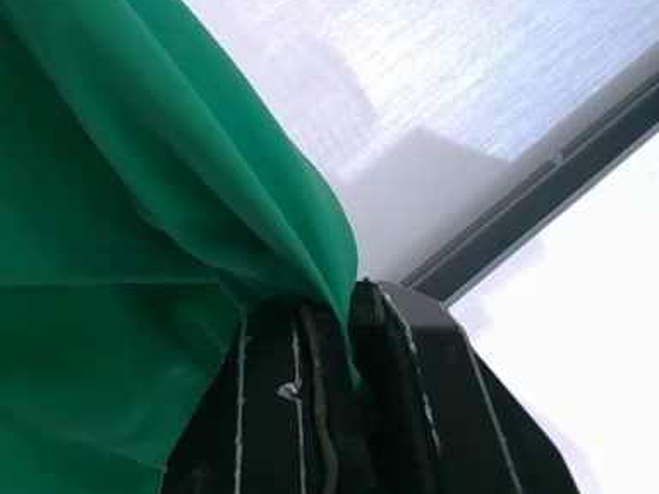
the depth at the spot at x=328, y=409 (centimeters)? Roughly 6.8 cm
Depth estimate for the spot at x=69, y=72, please. Measure in centimeters. Roughly 7.5 cm
Quick one: depth of the spot at x=340, y=307 (centimeters)? Roughly 8.3 cm
